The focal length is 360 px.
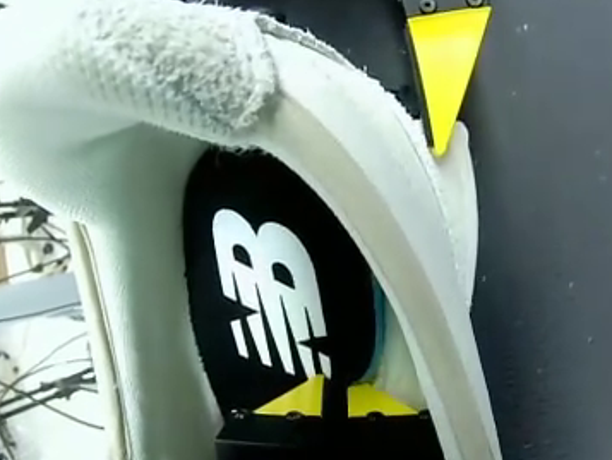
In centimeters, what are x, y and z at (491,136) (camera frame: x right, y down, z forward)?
(6.0, -3.2, 10.6)

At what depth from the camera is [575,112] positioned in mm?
92

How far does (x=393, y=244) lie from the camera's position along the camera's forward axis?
56mm

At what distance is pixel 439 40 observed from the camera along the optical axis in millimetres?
71

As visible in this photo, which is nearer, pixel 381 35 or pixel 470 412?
pixel 470 412

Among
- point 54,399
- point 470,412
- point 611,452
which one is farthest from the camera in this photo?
point 54,399

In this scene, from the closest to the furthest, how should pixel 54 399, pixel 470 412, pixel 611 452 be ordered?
pixel 470 412
pixel 611 452
pixel 54 399

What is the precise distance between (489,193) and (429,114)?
4.5 cm

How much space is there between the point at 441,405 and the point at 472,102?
3.78 inches

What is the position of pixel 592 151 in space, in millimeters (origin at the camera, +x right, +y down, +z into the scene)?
(94, -27, 91)

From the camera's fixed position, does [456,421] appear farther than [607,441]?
No

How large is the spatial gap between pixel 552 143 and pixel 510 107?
19 millimetres

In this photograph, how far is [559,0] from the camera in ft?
0.290

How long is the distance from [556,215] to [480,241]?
0.028 meters

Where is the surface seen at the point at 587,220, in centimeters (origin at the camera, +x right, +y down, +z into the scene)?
(9.2, -0.4, 9.3)

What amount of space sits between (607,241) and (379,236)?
0.095 metres

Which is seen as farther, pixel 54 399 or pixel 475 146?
pixel 54 399

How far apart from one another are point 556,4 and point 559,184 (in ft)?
0.226

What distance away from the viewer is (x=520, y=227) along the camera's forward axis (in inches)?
4.10

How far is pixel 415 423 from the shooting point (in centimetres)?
7.8

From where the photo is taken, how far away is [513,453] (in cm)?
10.6

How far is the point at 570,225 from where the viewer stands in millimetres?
96

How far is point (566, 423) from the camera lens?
0.097 metres
